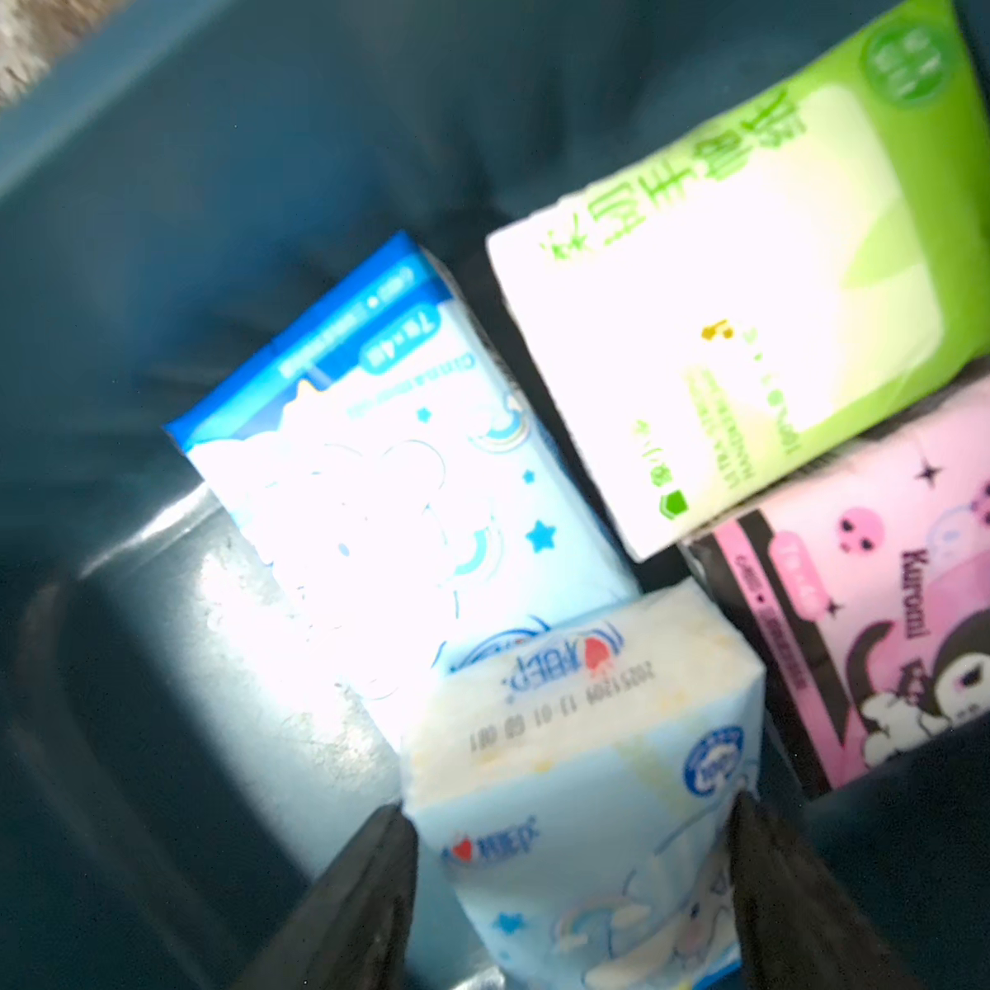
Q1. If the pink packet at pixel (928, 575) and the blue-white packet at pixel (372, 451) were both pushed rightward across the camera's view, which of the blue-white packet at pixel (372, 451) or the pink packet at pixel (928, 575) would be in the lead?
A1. the pink packet

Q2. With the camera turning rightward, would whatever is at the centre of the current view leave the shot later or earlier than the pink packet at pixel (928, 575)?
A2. earlier

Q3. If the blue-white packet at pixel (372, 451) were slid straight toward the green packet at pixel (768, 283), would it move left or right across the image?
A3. right

